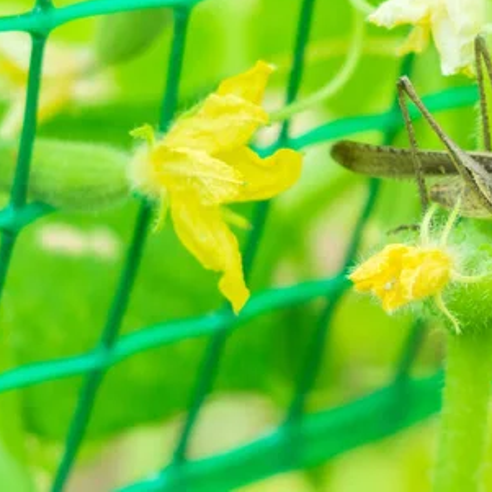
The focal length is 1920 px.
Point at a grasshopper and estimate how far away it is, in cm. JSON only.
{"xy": [476, 170], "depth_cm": 26.9}
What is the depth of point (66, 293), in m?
0.340
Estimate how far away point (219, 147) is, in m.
0.266
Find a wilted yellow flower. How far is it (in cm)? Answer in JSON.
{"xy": [214, 172], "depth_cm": 26.5}
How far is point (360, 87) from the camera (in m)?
0.387
